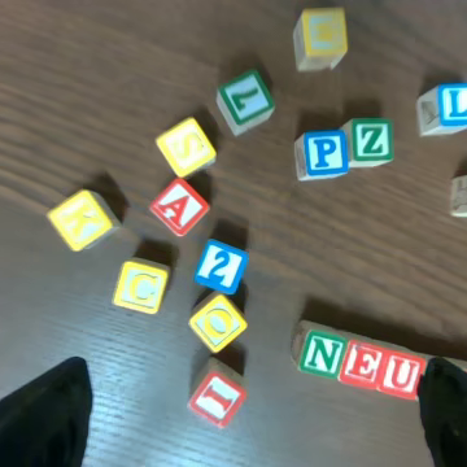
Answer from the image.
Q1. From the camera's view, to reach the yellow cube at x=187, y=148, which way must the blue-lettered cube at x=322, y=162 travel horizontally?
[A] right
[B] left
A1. B

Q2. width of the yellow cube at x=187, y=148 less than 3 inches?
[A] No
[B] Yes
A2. B

